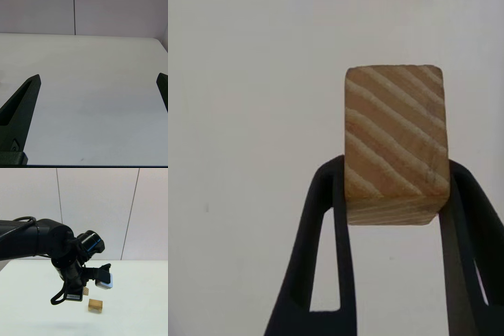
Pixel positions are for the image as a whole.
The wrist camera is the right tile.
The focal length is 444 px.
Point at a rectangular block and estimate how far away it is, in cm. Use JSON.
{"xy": [395, 137], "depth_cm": 10.9}
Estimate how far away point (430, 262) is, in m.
0.376
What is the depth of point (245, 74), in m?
0.334
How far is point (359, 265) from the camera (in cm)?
40.9
